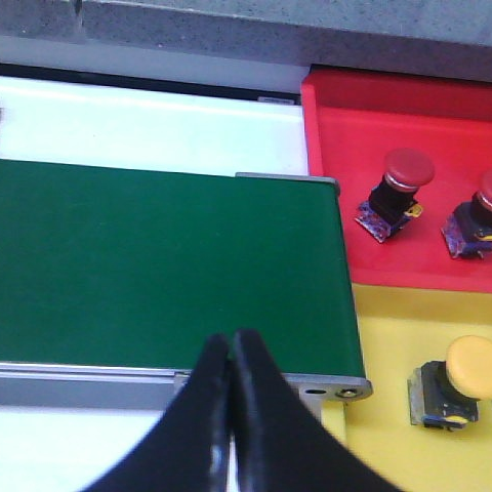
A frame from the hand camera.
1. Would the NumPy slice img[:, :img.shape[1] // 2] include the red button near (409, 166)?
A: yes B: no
B
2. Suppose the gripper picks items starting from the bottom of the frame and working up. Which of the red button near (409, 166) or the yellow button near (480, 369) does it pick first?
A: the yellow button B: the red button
A
